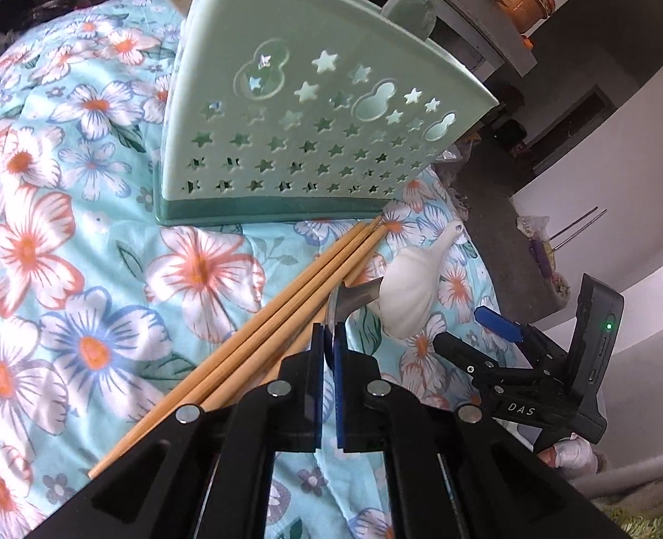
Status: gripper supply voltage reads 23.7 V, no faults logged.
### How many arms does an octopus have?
An octopus has eight arms.

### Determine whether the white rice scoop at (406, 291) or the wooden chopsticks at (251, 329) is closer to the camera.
The wooden chopsticks.

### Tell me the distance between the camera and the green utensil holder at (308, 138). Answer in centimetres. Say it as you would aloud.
Fourteen centimetres.

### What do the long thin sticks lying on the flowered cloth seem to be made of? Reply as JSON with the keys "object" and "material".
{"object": "long thin sticks", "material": "wood"}

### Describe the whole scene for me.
A black gripper reaches over a light blue cloth printed with large flowers. On the cloth are a pale green holder with star-shaped holes, several chopsticks and a white scoop. To the right are another black device with a small green light, a pale wall and a dim floor area.

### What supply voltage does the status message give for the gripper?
The gripper supply voltage is given as 23.7 V.

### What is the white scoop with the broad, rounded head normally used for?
Scooping and serving food

